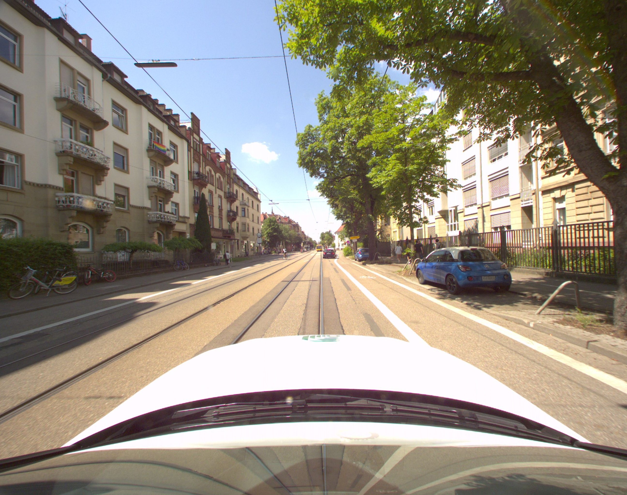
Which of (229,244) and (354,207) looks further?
(229,244)

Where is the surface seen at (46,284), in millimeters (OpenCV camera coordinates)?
(-9895, 1381, 8543)

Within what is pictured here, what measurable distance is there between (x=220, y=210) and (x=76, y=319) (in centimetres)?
3689

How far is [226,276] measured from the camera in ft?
47.4

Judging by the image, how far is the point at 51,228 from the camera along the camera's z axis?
14677 mm

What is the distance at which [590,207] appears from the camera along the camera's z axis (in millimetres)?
12723

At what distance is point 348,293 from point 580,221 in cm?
1504

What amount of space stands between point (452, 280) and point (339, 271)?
813 centimetres

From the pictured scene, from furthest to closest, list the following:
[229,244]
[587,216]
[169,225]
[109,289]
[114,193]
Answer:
[229,244] > [169,225] > [114,193] > [587,216] > [109,289]

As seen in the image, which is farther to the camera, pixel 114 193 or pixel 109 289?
pixel 114 193

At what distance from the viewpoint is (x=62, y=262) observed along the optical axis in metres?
9.86

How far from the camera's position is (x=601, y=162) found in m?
3.79

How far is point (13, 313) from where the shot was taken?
6.44m

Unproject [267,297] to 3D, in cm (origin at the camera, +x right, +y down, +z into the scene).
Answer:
(-156, 158, 729)

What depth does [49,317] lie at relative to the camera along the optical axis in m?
6.02

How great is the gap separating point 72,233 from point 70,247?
1160 cm

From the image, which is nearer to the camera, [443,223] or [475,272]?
[475,272]

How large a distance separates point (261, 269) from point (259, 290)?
10066 millimetres

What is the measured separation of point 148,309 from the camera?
634 cm

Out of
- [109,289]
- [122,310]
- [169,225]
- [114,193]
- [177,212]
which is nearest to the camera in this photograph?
[122,310]

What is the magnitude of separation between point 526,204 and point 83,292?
26.0 m

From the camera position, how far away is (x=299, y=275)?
1317 cm

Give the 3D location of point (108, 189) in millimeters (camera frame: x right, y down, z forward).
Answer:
(-17124, -4605, 19224)
